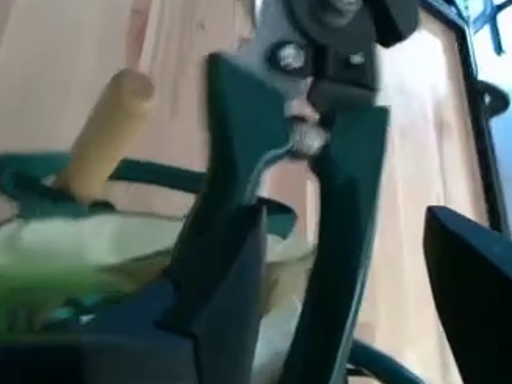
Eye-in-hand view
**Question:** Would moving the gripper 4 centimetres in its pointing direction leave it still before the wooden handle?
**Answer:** Yep.

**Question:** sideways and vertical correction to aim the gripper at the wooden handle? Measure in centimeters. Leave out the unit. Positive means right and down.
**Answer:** -7.3, -0.2

